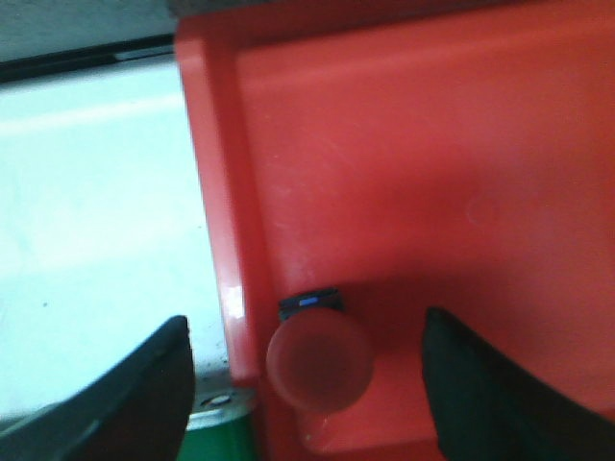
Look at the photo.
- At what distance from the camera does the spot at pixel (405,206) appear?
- Estimated at 24.6 cm.
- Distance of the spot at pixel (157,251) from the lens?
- That's 24.6 cm.
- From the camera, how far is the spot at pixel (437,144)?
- Roughly 24.7 cm.
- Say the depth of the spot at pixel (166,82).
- The camera is 25.3 cm from the spot at pixel (166,82).
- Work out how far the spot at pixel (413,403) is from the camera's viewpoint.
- Approximately 23.7 cm.
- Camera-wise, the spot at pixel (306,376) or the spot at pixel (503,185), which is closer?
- The spot at pixel (306,376) is closer to the camera.
